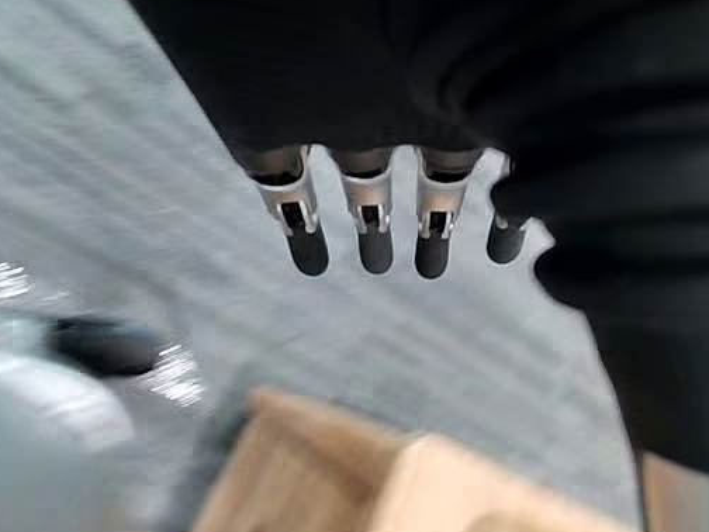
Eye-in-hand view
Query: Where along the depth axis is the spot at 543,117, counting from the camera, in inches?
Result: Roughly 2.3 inches.
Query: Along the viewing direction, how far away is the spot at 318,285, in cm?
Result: Roughly 67.5 centimetres.
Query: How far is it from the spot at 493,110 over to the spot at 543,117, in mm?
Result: Roughly 8 millimetres.
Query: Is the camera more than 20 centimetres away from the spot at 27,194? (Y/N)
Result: Y.
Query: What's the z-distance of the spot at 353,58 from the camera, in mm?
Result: Roughly 73 millimetres.
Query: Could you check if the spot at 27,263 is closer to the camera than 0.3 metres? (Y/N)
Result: N.
